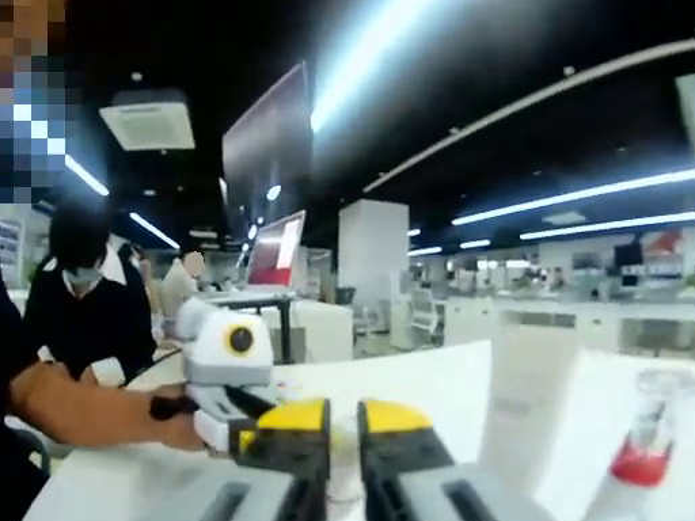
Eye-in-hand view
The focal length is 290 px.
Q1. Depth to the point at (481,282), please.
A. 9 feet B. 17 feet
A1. B

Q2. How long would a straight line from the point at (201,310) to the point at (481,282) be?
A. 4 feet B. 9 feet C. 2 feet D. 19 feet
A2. D

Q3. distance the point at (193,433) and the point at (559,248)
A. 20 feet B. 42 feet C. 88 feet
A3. A

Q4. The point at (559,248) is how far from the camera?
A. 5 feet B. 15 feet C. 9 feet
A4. B

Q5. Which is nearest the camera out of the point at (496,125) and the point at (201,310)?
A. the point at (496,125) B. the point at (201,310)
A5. B

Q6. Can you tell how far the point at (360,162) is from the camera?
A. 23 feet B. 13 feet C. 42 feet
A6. B

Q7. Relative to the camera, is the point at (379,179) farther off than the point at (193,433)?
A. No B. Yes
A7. B

